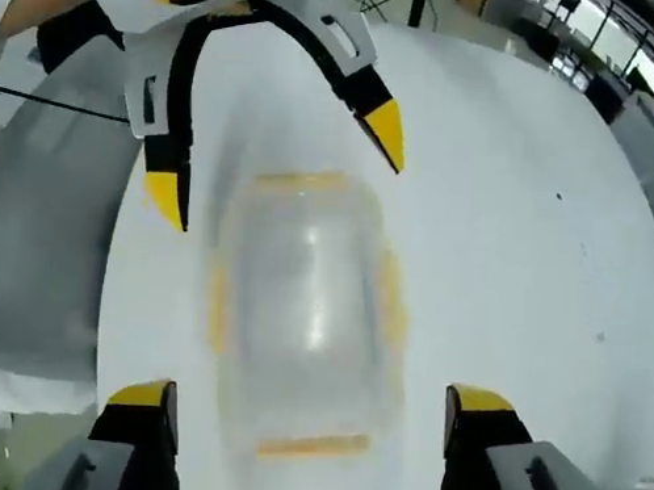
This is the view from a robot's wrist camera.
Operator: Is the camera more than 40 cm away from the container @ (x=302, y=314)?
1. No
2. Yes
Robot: 1
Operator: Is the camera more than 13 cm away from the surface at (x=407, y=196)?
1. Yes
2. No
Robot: 1
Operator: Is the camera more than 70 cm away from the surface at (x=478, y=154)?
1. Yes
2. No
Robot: 2
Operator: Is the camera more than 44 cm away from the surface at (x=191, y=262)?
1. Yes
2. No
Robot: 2
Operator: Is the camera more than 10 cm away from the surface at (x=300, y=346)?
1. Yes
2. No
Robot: 1
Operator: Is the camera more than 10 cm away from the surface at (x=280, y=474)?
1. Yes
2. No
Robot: 1
